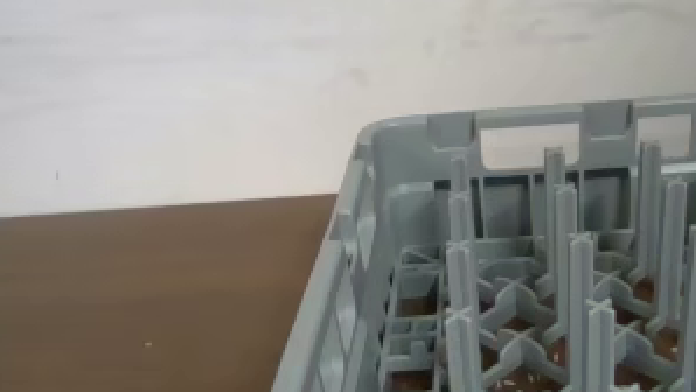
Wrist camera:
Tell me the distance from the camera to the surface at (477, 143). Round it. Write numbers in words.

Forty-eight centimetres

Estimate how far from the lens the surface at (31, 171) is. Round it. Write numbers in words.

Sixty-eight centimetres

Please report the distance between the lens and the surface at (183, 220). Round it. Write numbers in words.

Sixty-five centimetres

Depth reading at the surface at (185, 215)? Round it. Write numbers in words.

Sixty-five centimetres

